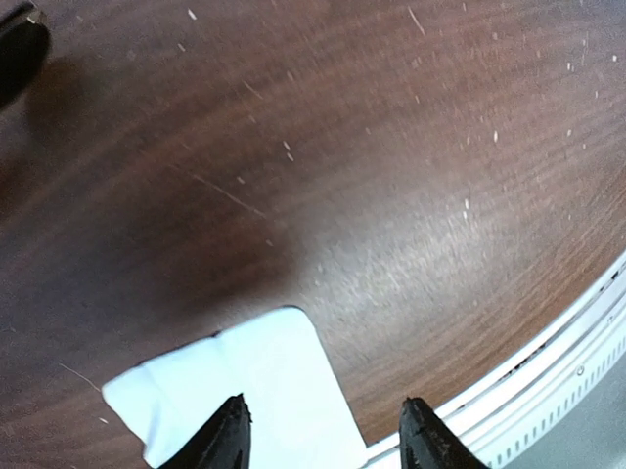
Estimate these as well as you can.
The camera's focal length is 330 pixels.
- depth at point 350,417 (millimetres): 189
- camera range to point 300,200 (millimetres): 166
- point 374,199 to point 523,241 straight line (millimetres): 117
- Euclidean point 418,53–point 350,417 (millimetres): 228
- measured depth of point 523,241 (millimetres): 200
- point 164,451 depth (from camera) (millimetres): 164
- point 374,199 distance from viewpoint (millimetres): 174
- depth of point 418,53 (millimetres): 167
